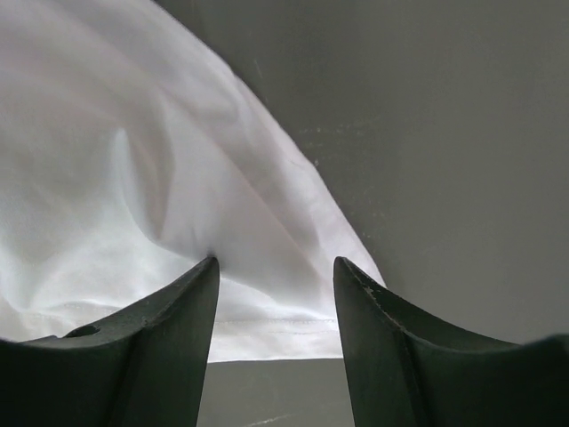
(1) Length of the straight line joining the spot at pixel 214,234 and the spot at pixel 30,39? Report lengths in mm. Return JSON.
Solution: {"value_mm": 99}
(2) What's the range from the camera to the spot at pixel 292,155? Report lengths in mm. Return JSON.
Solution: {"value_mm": 155}
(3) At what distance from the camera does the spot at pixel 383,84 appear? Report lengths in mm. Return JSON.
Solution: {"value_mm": 152}
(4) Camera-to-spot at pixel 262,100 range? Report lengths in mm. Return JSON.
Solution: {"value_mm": 147}
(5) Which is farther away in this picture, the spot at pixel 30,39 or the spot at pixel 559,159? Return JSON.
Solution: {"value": "spot at pixel 559,159"}
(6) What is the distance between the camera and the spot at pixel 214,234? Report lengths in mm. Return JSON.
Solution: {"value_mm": 153}
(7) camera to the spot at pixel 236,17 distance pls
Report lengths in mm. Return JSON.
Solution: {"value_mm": 136}
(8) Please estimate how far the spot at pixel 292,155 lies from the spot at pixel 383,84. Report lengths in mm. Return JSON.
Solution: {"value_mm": 50}
